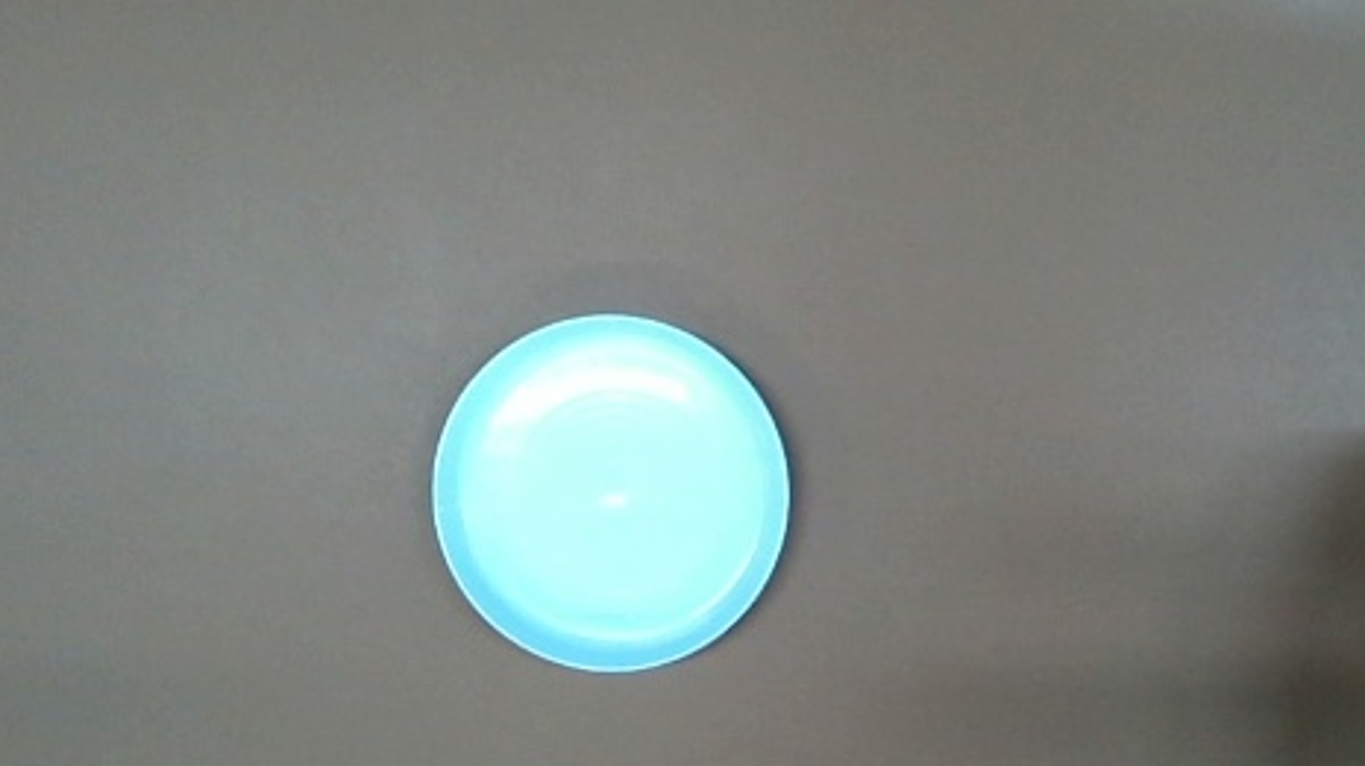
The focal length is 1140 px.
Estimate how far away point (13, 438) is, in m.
0.61
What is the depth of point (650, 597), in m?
0.61
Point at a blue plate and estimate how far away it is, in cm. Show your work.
Position in the image: (612, 497)
Opposite edges: (432, 493), (791, 493)
Span in pixels = 791 - 432 = 359 px
Physical span ≈ 18.7 cm
Distance from the camera = focal length · physical span / span in pixels = 1140 · 18.7 / 359 = 59.4 cm
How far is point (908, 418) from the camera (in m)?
0.61
